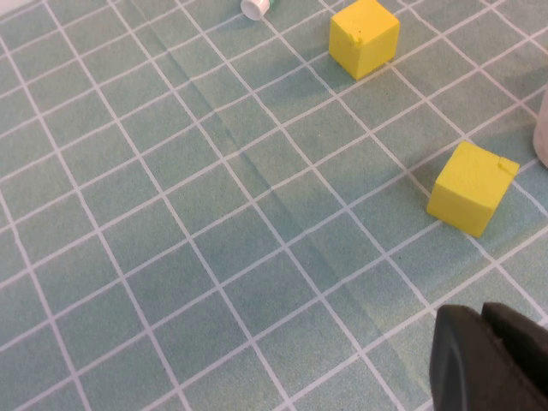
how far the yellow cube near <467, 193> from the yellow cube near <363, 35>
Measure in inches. 5.4
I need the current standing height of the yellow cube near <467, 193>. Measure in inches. 1.4
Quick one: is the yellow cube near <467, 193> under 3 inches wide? yep
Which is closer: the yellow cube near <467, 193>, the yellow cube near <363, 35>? yellow cube near <467, 193>
